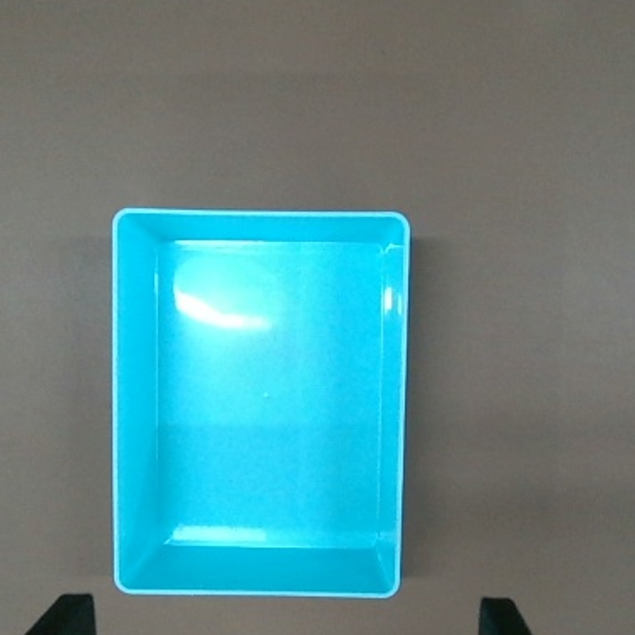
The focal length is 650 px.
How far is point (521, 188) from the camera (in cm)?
62.4
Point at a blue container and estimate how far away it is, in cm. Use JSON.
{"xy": [261, 323], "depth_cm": 63.2}
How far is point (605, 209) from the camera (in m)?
0.626
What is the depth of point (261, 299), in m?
0.630
